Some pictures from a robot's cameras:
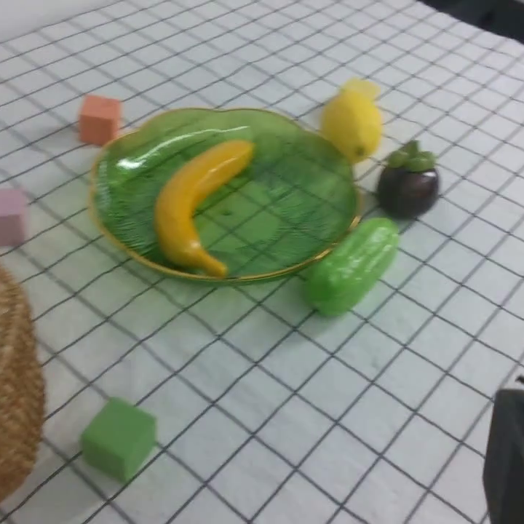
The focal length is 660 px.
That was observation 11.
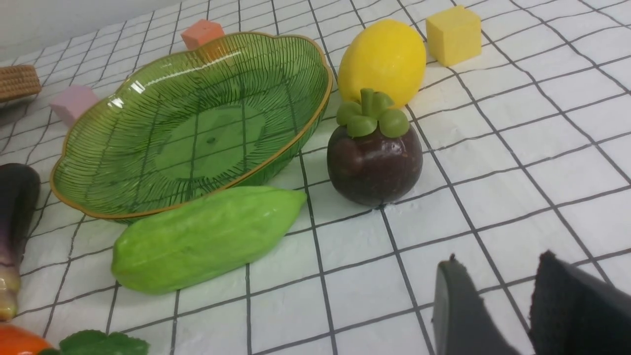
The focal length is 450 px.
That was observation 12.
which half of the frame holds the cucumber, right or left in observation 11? Right
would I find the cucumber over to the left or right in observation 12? Left
